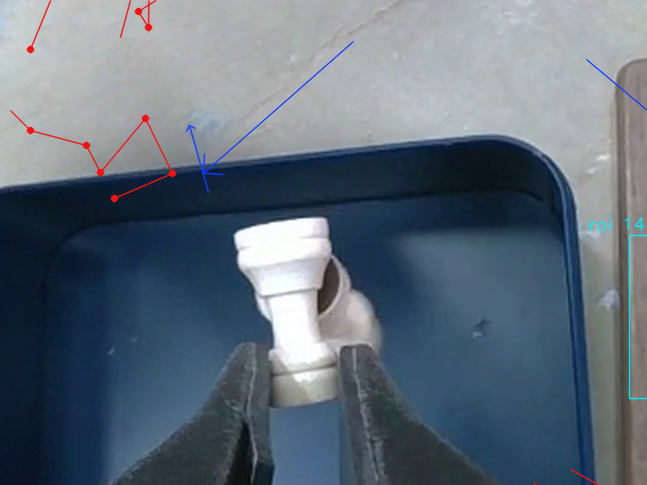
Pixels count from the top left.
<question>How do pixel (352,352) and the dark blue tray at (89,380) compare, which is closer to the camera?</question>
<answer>Comparing how far pixel (352,352) and the dark blue tray at (89,380) are from the camera, the nearer is pixel (352,352).</answer>
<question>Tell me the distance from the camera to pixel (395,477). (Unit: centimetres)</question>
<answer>The picture puts pixel (395,477) at a depth of 8.8 centimetres.</answer>
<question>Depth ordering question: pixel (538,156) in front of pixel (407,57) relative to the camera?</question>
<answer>Yes</answer>
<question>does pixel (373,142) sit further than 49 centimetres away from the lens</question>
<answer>No</answer>
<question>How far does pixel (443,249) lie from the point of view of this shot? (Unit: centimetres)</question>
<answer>The scene depth at pixel (443,249) is 28.4 centimetres.</answer>
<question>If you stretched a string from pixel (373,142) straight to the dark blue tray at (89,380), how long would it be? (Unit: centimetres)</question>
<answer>The Euclidean distance from pixel (373,142) to the dark blue tray at (89,380) measures 12.9 centimetres.</answer>
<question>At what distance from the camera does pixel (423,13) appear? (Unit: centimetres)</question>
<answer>Measured from the camera, pixel (423,13) is 30.7 centimetres away.</answer>
